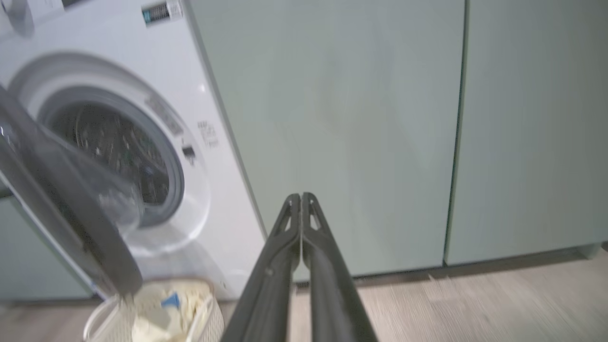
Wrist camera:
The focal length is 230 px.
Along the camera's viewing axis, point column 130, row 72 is 15.7in out.
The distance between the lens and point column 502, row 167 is 17.9in.
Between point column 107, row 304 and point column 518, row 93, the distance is 40.0in.
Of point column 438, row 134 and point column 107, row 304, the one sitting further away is point column 107, row 304.
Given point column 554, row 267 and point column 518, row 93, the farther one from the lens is point column 554, row 267.
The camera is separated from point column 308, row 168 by 18.4in.
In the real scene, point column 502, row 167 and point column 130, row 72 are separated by 28.5in, point to point.
